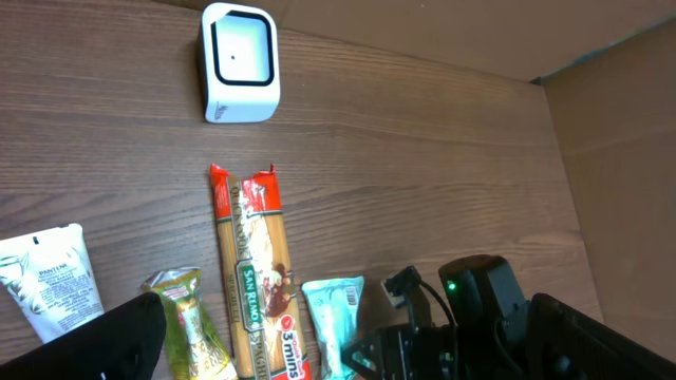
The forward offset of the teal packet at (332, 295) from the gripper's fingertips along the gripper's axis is 10.8 inches.
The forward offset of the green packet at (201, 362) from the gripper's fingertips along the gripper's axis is 6.1 inches.
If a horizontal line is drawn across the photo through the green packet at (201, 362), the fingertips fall above it.
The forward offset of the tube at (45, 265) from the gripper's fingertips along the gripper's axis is 7.0 inches.
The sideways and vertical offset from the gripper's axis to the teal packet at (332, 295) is 0.4 inches to the left and 9.8 inches down.
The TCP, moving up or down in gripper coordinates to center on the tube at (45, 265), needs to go 5.0 inches down.
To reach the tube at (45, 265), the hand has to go left.
